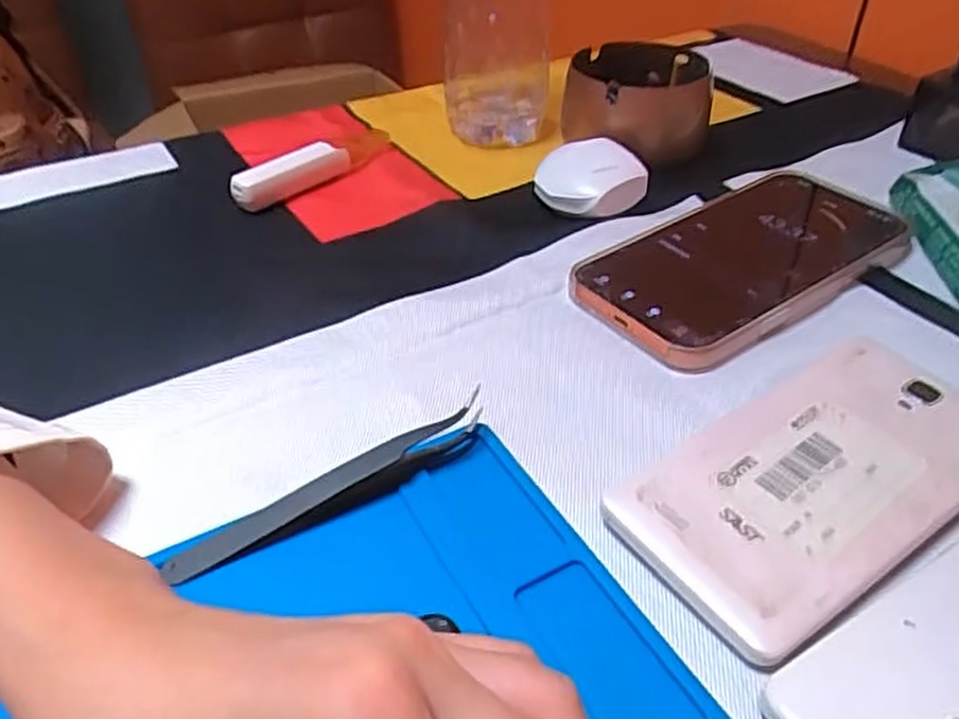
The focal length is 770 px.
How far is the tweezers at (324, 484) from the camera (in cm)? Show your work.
Opposite edges: (161, 578), (472, 408)
Actual size across the line of sight ≈ 12.0 cm
Size in pixels = sqrt((472 - 161)^2 + (578 - 408)^2) = 354 px
Depth = focal length * actual size / size in pixels = 770 * 12.0 / 354 = 26.1 cm
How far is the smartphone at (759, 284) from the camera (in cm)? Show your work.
Opposite edges: (613, 330), (878, 207)
Actual size across the line of sight ≈ 13.9 cm
Size in pixels = sqrt((878 - 613)^2 + (330 - 207)^2) = 292 px
Depth = focal length * actual size / size in pixels = 770 * 13.9 / 292 = 36.7 cm
